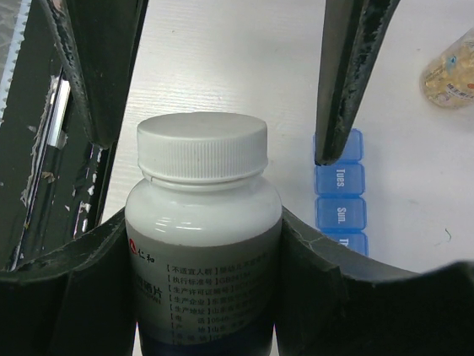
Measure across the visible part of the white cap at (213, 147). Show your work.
Actual size: about 3.5 cm
Endpoints: (138, 147), (266, 147)
Size in pixels = 266 - 138 = 128 px
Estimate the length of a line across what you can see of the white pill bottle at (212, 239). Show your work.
Actual size: about 4.4 cm
Endpoints: (128, 239), (278, 239)
Size in pixels = 278 - 128 = 150 px
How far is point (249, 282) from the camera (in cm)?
9.1
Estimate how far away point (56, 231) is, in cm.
31.4
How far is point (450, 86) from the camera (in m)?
0.258
